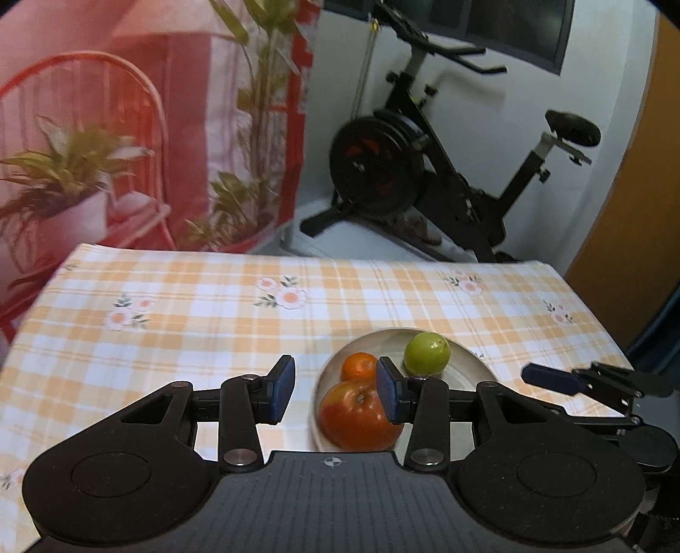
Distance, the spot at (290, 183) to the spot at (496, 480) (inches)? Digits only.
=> 39.5
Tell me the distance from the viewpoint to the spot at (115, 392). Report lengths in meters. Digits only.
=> 0.245
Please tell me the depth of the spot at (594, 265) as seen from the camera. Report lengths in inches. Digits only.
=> 25.4
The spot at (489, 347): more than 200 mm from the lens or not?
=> Yes.
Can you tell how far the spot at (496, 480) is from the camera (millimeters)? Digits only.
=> 49
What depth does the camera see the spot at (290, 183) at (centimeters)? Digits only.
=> 96.6
